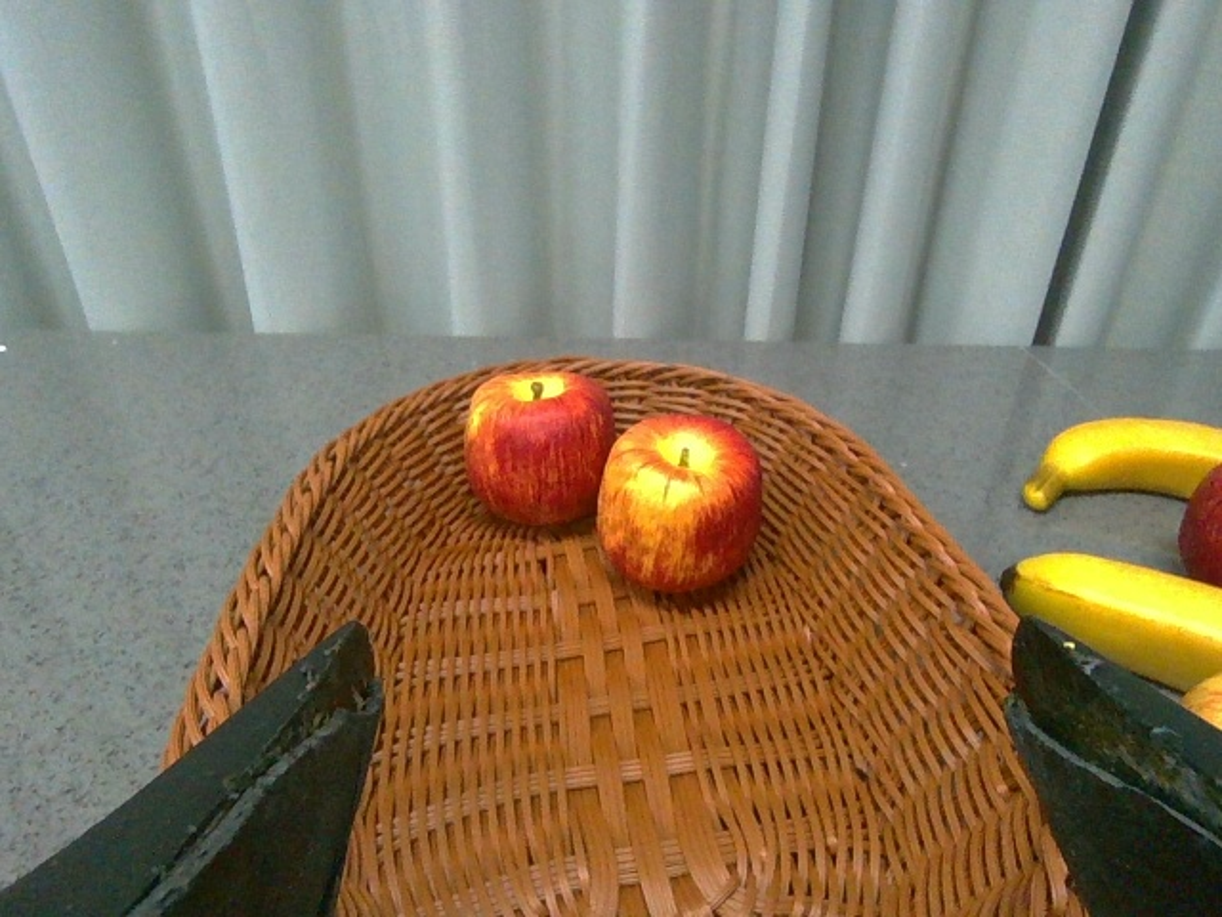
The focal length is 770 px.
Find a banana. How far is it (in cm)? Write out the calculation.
Position in the image: (1114, 453)
Edge pixels: (1118, 417), (1125, 489)
Size in pixels = √((1125 - 1118)² + (489 - 417)²) = 72 px
Physical size ≈ 4.1 cm
Depth = focal length × physical size / size in pixels = 770 × 4.1 / 72 = 43.8 cm
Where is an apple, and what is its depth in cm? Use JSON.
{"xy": [680, 497], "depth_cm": 28.8}
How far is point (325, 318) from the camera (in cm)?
63.7
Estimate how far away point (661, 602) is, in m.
0.318
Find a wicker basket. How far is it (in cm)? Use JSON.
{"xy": [778, 740], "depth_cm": 26.0}
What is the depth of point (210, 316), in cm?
66.9
